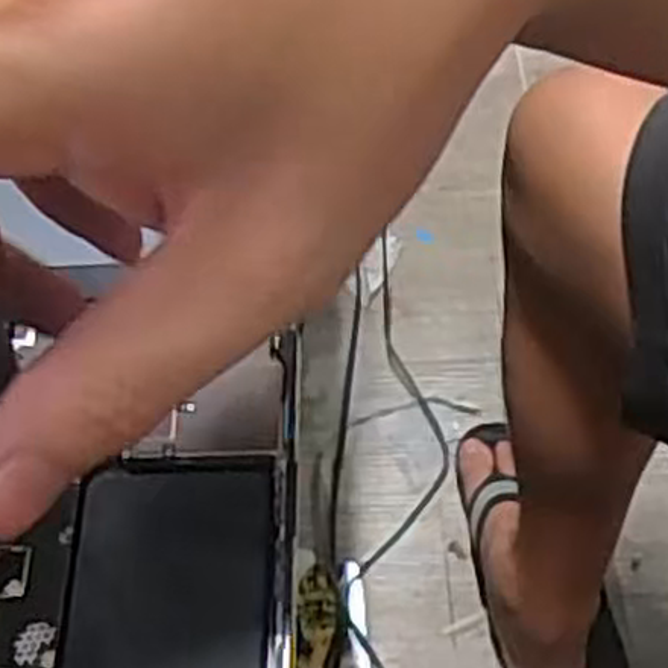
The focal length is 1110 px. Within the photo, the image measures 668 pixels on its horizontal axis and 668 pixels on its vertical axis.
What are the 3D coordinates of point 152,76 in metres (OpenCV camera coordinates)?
(-0.026, -0.037, 0.156)

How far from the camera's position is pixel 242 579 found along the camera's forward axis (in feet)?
0.79

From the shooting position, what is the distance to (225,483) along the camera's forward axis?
254 millimetres

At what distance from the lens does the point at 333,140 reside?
0.17m

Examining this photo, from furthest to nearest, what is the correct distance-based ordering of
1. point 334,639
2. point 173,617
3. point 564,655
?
point 334,639, point 564,655, point 173,617

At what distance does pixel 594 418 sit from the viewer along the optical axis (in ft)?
2.31

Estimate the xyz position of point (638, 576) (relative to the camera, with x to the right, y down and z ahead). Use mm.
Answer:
(271, 216, 1015)

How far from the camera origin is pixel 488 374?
1.13 m

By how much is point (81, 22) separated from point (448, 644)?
0.90m

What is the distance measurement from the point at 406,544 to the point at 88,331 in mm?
890

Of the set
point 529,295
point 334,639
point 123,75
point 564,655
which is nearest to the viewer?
point 123,75

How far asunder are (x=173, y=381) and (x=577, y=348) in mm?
524

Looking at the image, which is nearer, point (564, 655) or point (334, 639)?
point (564, 655)

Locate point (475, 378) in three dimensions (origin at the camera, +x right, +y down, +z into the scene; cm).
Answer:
(14.2, 4.4, 112.4)

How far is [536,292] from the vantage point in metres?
0.69

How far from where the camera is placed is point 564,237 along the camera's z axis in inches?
25.76

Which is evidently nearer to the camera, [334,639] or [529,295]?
[529,295]

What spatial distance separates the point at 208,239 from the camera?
17.6 cm

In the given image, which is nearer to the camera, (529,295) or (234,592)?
(234,592)

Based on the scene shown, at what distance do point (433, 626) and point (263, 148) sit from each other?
2.893 feet

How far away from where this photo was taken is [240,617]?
0.775ft
